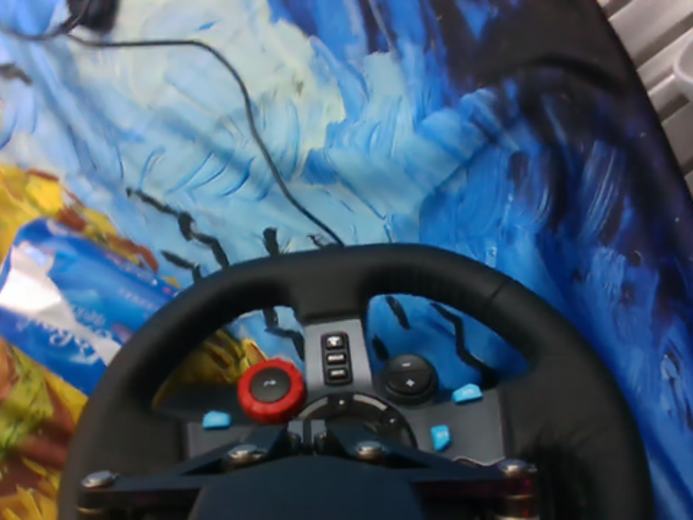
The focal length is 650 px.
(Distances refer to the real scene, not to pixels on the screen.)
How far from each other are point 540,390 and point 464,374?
12.0 cm

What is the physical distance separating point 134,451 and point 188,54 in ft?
0.932

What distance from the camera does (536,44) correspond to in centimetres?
44.1

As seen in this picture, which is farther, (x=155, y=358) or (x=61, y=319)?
(x=61, y=319)

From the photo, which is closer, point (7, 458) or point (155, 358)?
point (155, 358)

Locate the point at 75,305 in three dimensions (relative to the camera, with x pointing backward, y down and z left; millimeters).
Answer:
(-421, 30, 177)

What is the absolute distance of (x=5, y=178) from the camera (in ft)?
1.546

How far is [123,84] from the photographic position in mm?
463

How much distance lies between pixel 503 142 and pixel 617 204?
8.6cm

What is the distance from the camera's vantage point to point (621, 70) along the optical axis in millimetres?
431

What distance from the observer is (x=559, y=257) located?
17.45 inches

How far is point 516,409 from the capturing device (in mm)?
316

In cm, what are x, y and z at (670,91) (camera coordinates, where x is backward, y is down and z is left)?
(-44.4, -11.2, -21.5)

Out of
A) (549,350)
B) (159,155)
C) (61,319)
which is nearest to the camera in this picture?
(549,350)

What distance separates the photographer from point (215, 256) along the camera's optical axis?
46.7cm

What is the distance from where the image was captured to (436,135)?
1.464 feet

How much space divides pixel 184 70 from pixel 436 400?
0.958 ft

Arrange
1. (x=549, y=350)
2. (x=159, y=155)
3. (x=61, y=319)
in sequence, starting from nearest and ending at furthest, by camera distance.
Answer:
(x=549, y=350) < (x=61, y=319) < (x=159, y=155)

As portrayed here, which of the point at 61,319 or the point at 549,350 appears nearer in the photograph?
the point at 549,350

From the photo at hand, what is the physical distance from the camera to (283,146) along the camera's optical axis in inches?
17.88

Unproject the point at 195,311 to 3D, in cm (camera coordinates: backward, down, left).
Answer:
(-35.5, 2.8, 8.3)

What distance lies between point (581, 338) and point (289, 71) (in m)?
0.264

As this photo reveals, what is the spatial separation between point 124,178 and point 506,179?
26.9cm
